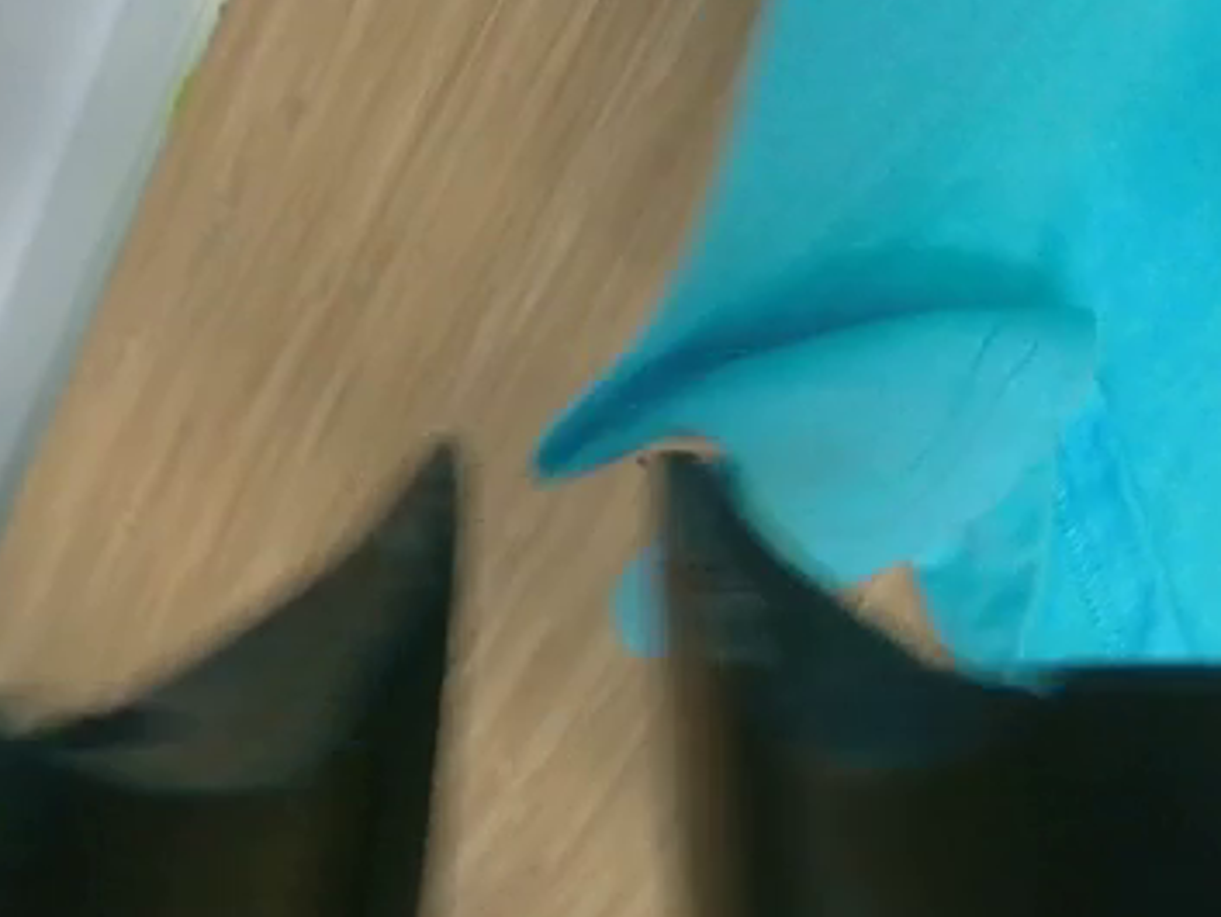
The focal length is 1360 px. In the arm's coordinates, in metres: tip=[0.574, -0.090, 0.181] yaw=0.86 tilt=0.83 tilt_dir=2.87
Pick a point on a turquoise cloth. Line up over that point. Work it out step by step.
Turquoise cloth: pixel (1191, 271)
Where the gripper would land: (865, 304)
Error right in the picture ~ 0.059 m
Error up in the picture ~ 0.008 m
Picture right, in the arm's axes = (cos(yaw), sin(yaw)) = (cos(0.86), sin(0.86)) = (0.652, 0.758)
Picture up, in the arm's axes = (-sin(yaw), cos(yaw)) = (-0.758, 0.652)
Move = error right * picture right + error up * picture up = 0.059 * (0.652, 0.758) + 0.008 * (-0.758, 0.652) = (0.032, 0.050) m
Goal = tip + move = (0.574, -0.090) + (0.032, 0.050) = (0.606, -0.040) m
Length of the move = sqrt(0.032**2 + 0.050**2) = 0.059 m
Already lined up (within 0.02 m)? 0.059 >= 0.02, so no
